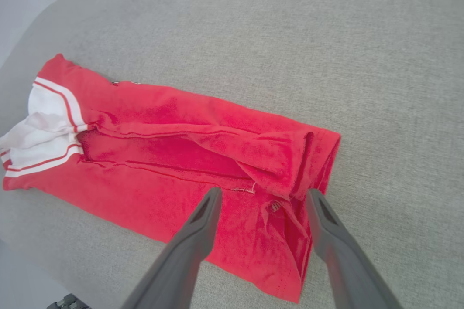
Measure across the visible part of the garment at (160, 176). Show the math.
Real size ~ 15.1 cm
Opposite edges: (143, 234), (186, 92)
Apparent size = sqrt((186 - 143)**2 + (234 - 92)**2) = 148 px
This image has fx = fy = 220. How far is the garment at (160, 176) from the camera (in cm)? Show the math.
Depth = focal length * real size / apparent size = 220 * 15.1 / 148 = 22.4 cm
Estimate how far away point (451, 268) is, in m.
0.152
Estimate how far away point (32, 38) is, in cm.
43.0
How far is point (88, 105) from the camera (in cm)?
26.0
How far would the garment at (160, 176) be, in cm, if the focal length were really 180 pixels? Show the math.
Depth = focal length * real size / apparent size = 180 * 15.1 / 148 = 18.4 cm
